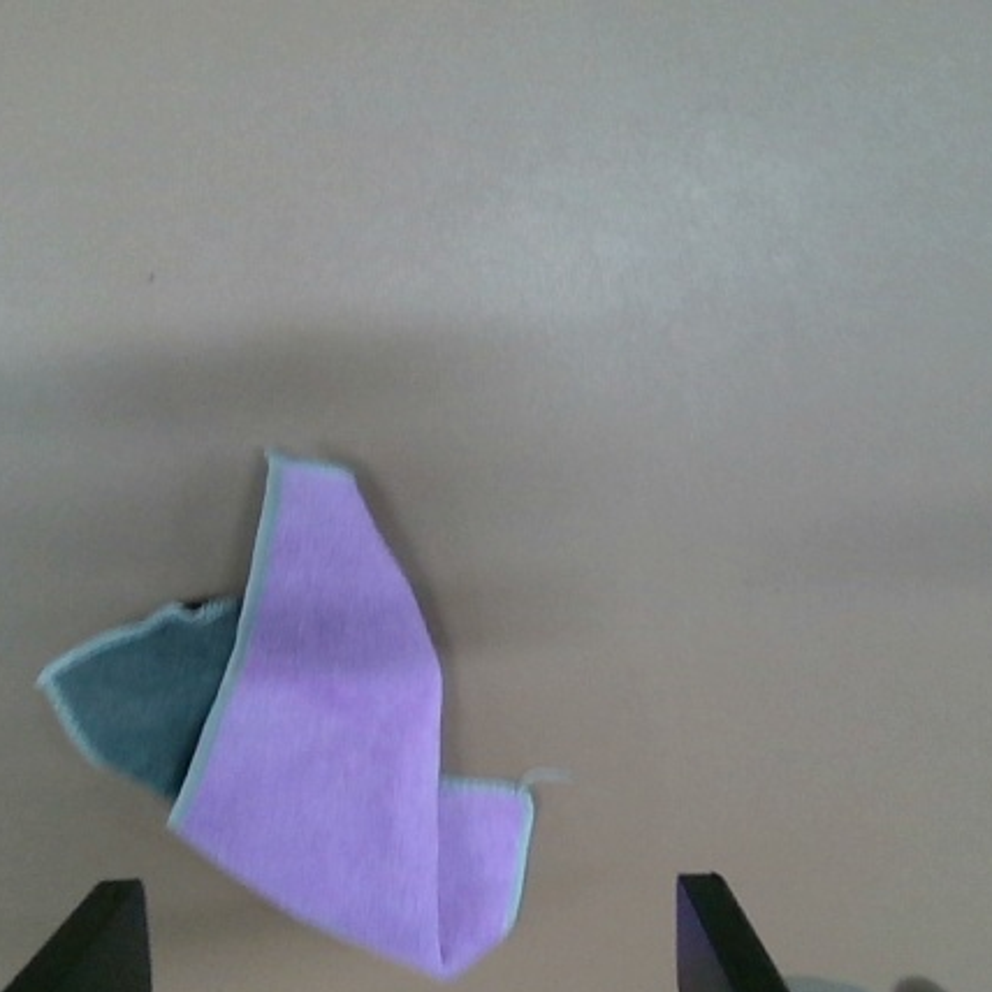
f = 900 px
Prompt: Left/right offset of the towel at <337, 742> with respect to the end effector? No need to be exact. Don't use digits.
Response: Left by forty-six millimetres

Prompt: What forward advance puts the fingertips level with the towel at <337, 742>? No need to be exact. Don't use digits.
Response: Two hundred eighteen millimetres

